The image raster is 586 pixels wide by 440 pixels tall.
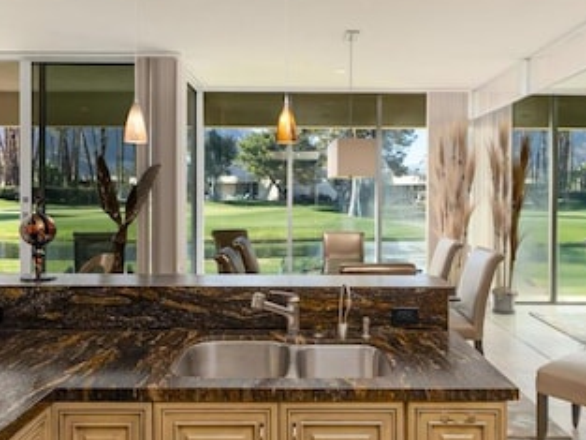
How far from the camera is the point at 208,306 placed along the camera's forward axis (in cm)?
243

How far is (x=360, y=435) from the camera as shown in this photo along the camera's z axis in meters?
1.71

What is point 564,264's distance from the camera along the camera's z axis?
237 inches

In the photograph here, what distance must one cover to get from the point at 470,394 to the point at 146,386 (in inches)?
36.4

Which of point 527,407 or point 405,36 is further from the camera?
point 405,36

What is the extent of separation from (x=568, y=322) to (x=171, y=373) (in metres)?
5.13

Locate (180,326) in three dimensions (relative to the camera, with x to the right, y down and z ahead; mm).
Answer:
(-459, 435, 2435)

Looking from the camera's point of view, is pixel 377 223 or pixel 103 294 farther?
pixel 377 223

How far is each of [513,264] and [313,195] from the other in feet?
8.40

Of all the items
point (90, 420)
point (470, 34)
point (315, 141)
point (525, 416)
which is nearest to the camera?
point (90, 420)

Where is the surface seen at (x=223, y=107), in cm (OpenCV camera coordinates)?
(-88, -142, 759)

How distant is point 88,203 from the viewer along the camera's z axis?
6.07 meters

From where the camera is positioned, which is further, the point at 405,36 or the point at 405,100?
the point at 405,100

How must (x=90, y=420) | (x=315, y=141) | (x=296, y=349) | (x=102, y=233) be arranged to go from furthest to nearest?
(x=315, y=141) → (x=102, y=233) → (x=296, y=349) → (x=90, y=420)

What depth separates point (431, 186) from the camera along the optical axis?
770 cm

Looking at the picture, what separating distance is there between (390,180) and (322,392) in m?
6.38

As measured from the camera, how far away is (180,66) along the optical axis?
594cm

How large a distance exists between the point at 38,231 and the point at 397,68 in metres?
4.76

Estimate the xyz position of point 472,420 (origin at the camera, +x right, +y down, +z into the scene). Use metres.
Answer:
(0.51, 0.57, 1.71)

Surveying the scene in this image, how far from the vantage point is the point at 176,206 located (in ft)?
19.3

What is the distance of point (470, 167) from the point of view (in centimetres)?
742

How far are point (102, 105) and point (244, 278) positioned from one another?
159 inches

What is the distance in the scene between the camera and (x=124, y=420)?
5.64ft
